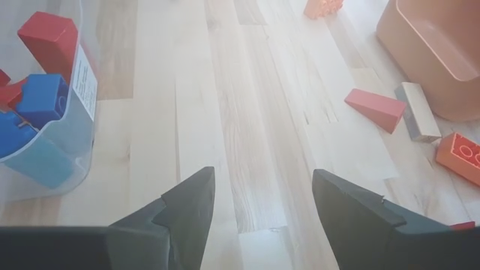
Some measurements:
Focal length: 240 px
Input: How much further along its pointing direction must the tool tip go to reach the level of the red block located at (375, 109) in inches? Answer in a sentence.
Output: In the pointing direction, the distance still to close between the jaws and the red block located at (375, 109) is 6.7 inches.
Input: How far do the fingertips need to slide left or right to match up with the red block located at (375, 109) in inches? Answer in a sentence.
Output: Lining my fingers up with the red block located at (375, 109) takes a sideways move of 5.4 inches right.
